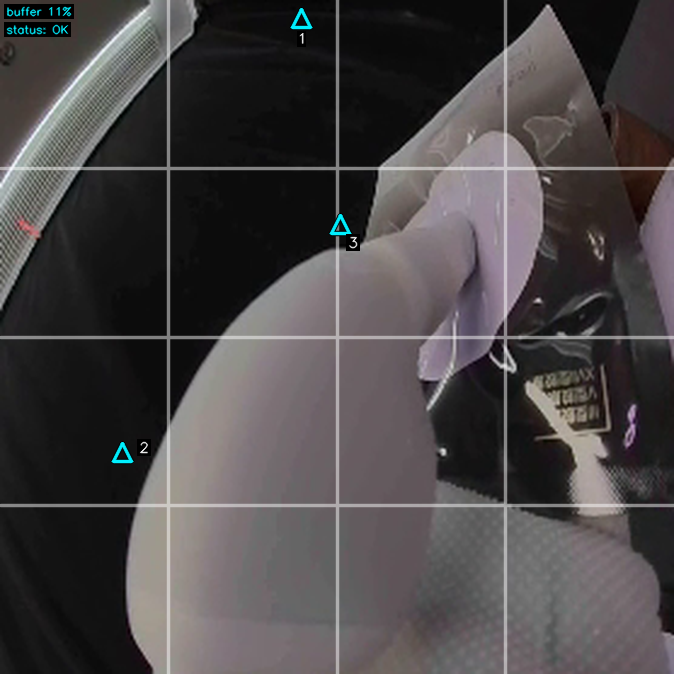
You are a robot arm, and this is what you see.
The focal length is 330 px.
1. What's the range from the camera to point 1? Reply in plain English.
Point 1 sits 1.051 m from the camera.
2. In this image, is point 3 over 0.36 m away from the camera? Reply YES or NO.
YES
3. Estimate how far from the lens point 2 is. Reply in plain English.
Relative to the camera, point 2 sits at a depth of 0.675 m.
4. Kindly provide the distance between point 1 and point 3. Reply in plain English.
The straight-line distance between point 1 and point 3 is 0.852 m.
